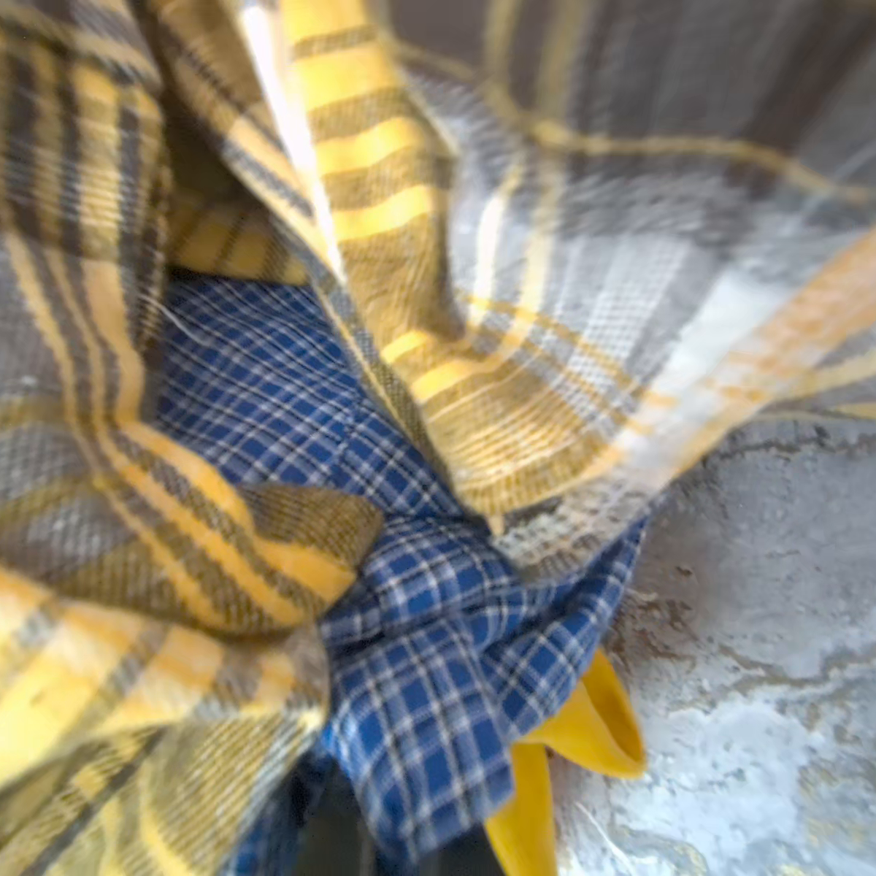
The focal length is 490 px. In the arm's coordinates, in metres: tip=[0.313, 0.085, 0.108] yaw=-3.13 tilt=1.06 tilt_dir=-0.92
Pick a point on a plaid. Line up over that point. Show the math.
Plaid: pixel (413, 707)
Where the gripper would land: (603, 664)
Gap right in the image: about 0.026 m (measured in the arm's xy plane; from this camera angle, the point appears left of the landing spot)
Gap up in the image: about 0.006 m (measured in the arm's xy plane; from this camera angle, the point appears below the landing spot)
Image right, in the arm's axes = (cos(yaw), sin(yaw)) = (cos(-3.13), sin(-3.13)) = (-1.000, -0.012)
Image up, in the arm's axes = (-sin(yaw), cos(yaw)) = (0.012, -1.000)
Move = gap right * image right + gap up * image up = 0.026 * (-1.000, -0.012) + 0.006 * (0.012, -1.000) = (-0.026, -0.006) m
Goal = tip + move = (0.313, 0.085) + (-0.026, -0.006) = (0.287, 0.079) m
Distance to move = sqrt((-0.026)^2 + (-0.006)^2) = 0.027 m
Lined up already (within 0.02 m)? 0.027 >= 0.02, so no
